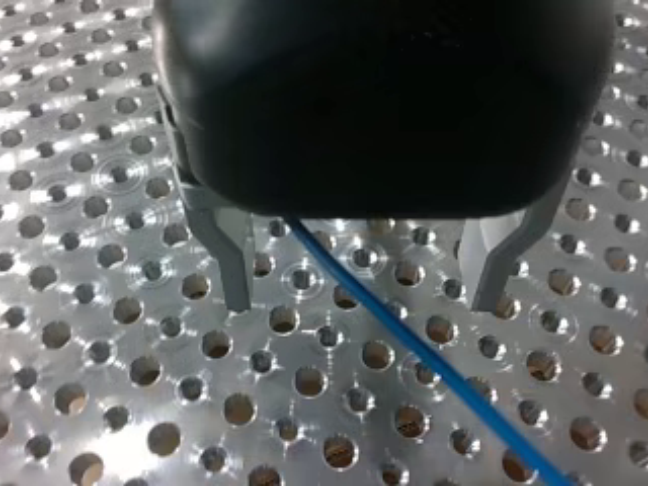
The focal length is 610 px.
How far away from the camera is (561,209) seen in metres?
0.197

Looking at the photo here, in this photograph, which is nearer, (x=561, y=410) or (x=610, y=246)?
(x=561, y=410)

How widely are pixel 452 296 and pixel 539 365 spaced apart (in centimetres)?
3.0

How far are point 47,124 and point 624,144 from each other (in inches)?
7.81

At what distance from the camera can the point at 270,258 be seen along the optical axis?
18.7 centimetres

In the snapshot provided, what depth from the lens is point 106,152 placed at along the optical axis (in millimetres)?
209

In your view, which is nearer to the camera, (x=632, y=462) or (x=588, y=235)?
(x=632, y=462)

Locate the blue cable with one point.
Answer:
(428, 359)

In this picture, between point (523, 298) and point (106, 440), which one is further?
point (523, 298)

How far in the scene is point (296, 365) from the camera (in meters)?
0.168

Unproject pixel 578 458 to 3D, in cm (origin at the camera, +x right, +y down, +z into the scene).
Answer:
(6.4, 5.4, 15.5)

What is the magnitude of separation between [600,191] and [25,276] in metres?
0.181

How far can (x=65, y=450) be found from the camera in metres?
0.155

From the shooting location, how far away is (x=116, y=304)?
0.178m

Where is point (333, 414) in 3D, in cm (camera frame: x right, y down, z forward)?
(0.2, 4.5, 16.1)

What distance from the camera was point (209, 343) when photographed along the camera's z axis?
174 millimetres

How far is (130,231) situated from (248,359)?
0.189ft

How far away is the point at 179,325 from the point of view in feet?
0.575
